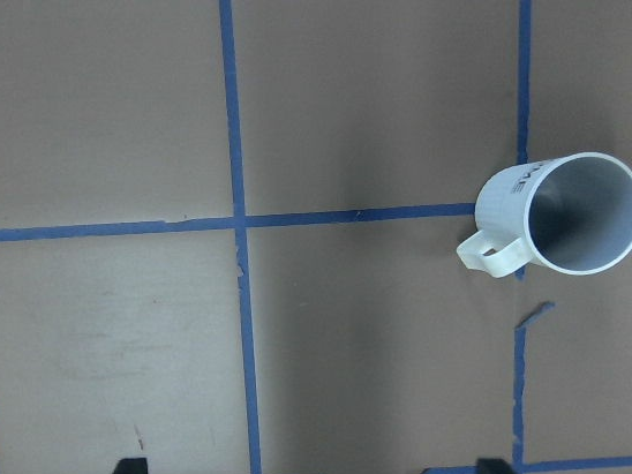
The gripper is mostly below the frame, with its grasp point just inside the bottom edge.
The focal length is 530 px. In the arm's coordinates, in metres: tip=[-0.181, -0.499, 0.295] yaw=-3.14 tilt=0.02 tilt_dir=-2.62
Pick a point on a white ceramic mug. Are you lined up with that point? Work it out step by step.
White ceramic mug: at (556, 213)
Spot straight below the gripper: (277, 308)
Error right in the picture ~ 0.236 m
Error up in the picture ~ 0.077 m
Picture right, in the arm's axes = (cos(yaw), sin(yaw)) = (cos(-3.14), sin(-3.14)) = (-1.000, -0.002)
Picture up, in the arm's axes = (-sin(yaw), cos(yaw)) = (0.002, -1.000)
Move = error right * picture right + error up * picture up = 0.236 * (-1.000, -0.002) + 0.077 * (0.002, -1.000) = (-0.236, -0.077) m
Target = tip + move = (-0.181, -0.499) + (-0.236, -0.077) = (-0.417, -0.576) m
Length of the move = sqrt((-0.236)**2 + (-0.077)**2) = 0.248 m
Lined up (within 0.02 m)? 0.248 >= 0.02, so no
